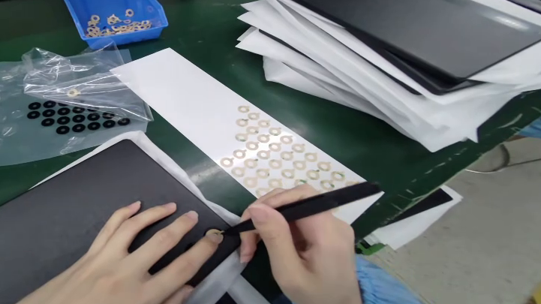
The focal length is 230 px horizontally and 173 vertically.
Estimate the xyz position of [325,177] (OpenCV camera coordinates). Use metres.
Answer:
(0.048, 0.031, 0.274)

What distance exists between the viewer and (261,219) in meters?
0.16

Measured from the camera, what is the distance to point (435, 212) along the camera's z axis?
0.86m

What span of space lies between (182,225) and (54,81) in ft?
0.88

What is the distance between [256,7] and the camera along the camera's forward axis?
0.30 m

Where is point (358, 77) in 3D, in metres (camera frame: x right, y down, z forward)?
(0.084, -0.102, 0.275)

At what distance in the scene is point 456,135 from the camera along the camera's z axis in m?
0.30

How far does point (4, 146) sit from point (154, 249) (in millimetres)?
208

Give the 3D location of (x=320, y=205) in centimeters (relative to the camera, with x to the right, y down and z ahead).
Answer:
(2.5, 4.1, 16.4)

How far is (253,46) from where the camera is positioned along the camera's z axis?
29.5 cm

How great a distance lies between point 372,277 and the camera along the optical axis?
0.22 m

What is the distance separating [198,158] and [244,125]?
0.07 metres

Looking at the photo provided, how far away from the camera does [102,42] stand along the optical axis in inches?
9.03

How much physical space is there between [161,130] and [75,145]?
9.1cm

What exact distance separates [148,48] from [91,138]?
0.20 meters

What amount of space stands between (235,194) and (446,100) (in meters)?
0.21

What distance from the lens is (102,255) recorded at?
0.13m

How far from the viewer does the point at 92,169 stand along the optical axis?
0.576 feet
